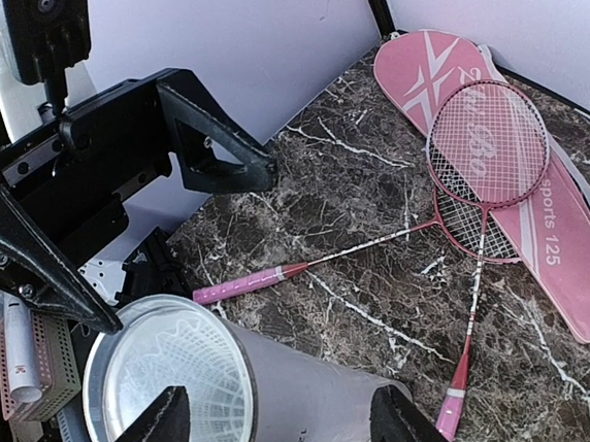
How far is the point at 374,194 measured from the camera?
555 millimetres

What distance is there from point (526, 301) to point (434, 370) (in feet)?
0.492

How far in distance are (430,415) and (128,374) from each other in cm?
39.5

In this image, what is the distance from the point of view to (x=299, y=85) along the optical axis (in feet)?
2.409

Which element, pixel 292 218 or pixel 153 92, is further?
pixel 292 218

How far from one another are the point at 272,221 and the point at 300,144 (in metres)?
0.167

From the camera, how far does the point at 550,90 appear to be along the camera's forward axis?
50.6cm

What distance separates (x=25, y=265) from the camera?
0.314 feet

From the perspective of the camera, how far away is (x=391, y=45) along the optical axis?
0.679 m

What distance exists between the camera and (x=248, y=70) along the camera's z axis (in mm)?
646

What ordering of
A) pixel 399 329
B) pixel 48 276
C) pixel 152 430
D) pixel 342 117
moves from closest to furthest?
1. pixel 152 430
2. pixel 48 276
3. pixel 399 329
4. pixel 342 117

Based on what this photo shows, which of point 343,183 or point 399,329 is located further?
point 343,183

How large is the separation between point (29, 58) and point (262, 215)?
54.0 centimetres

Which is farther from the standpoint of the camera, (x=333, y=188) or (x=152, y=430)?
(x=333, y=188)

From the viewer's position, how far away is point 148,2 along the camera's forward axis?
0.465 metres

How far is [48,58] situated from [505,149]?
21.76 inches

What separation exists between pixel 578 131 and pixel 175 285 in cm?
76.0

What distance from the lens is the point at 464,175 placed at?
1.586 ft

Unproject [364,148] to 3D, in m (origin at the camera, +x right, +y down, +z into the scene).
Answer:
(0.123, -0.127, 0.606)

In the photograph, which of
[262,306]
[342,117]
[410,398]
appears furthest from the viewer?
[342,117]

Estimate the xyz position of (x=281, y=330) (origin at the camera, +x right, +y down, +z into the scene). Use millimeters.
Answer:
(-20, 164, 513)

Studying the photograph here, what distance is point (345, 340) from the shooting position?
46.7 cm

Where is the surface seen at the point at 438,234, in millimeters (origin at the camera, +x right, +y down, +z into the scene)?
(207, 19, 480)
